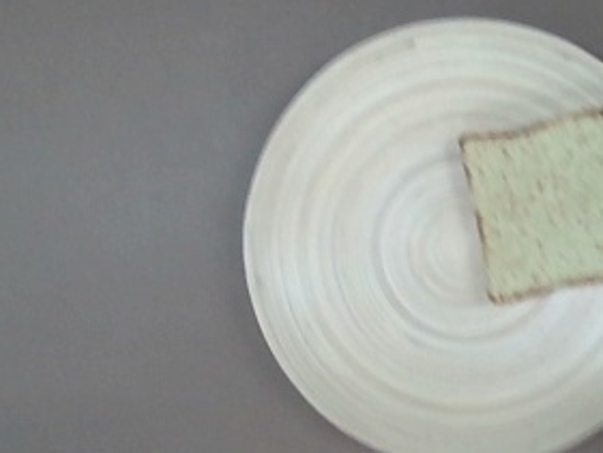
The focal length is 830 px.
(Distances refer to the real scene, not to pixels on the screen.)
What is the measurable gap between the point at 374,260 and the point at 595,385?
0.18m

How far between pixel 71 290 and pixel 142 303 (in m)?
0.06

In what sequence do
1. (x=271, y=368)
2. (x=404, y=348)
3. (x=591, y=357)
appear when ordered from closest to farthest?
(x=591, y=357) < (x=404, y=348) < (x=271, y=368)

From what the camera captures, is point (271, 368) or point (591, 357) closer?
point (591, 357)

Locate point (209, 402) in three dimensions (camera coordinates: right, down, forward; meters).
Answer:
(-0.070, 0.136, 0.642)

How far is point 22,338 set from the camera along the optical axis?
2.229 ft

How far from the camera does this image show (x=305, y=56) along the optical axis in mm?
622

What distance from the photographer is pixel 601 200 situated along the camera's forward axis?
20.46 inches

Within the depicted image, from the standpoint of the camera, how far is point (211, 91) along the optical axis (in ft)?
2.10

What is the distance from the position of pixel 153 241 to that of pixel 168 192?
3.9 cm

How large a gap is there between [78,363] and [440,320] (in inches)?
11.37

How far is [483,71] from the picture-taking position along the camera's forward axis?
55.9cm

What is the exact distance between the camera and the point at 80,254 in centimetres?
66.6

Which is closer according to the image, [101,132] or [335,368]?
[335,368]

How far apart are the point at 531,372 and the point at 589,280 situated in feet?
0.26

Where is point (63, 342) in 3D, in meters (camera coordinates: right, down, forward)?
(-0.185, 0.092, 0.671)

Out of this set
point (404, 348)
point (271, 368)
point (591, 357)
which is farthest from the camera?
point (271, 368)

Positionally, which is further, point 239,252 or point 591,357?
point 239,252

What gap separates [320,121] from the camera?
0.58 metres

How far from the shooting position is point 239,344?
0.64 metres

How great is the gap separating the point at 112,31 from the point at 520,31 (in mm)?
305

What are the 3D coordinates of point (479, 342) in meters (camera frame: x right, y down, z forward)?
(0.125, 0.082, 0.572)

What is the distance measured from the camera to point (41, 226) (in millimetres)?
674
